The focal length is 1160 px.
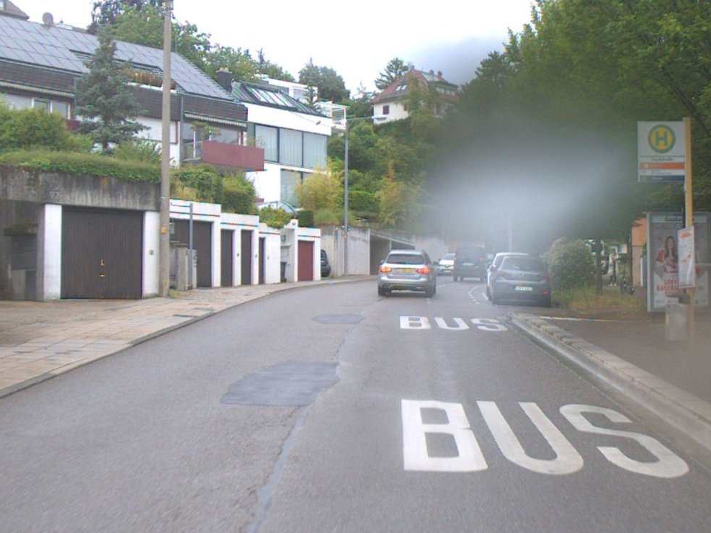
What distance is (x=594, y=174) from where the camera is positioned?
26.7m

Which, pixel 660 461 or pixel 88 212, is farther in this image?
pixel 88 212

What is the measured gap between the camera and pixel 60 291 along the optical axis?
30.4 m

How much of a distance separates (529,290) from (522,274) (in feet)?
1.61

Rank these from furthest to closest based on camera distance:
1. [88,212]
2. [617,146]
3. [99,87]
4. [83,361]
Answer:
[99,87], [88,212], [617,146], [83,361]

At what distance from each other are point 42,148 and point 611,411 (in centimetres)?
2269

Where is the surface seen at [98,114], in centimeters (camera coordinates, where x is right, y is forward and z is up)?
(-1214, 5550, 683)

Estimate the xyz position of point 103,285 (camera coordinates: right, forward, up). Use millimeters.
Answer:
(-6729, 31392, -489)

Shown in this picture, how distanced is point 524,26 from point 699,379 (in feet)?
53.9

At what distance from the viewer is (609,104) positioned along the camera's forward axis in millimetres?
20021

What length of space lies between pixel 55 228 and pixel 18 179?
154 centimetres

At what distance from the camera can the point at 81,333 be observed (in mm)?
19110

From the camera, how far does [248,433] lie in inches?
386

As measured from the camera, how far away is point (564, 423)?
35.0 ft

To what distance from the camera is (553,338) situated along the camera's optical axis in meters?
20.0

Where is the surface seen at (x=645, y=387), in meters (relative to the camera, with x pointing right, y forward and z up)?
(3.17, 12.62, -1.27)

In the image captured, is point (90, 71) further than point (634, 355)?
Yes

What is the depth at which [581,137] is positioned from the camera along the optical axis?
2513 centimetres

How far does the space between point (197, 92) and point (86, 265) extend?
3502cm

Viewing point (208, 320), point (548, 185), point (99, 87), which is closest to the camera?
point (208, 320)

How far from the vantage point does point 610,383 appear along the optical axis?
1435cm

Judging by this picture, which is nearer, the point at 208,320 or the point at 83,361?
the point at 83,361

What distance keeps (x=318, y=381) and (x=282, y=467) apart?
5.20m
